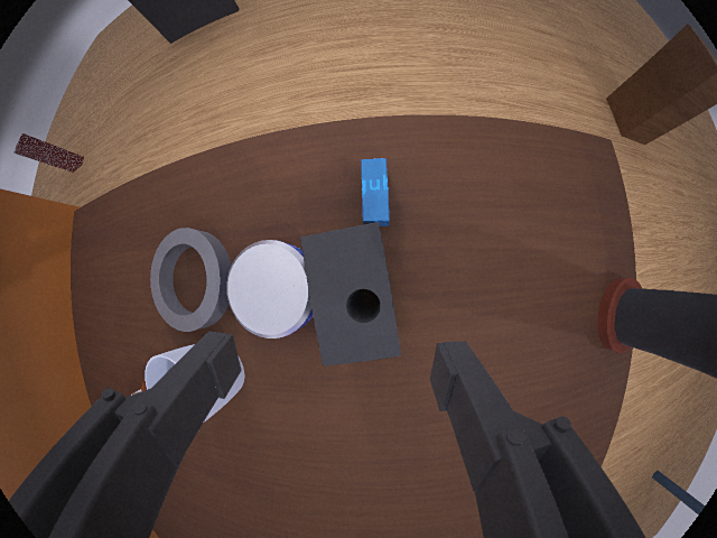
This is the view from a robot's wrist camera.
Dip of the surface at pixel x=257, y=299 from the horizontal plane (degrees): 0°
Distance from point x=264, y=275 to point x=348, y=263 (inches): 3.5 in
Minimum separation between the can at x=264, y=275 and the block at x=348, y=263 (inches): 0.3 in
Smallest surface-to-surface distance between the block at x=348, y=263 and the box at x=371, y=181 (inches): 0.5 in
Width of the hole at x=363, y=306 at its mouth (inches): 0.8 in
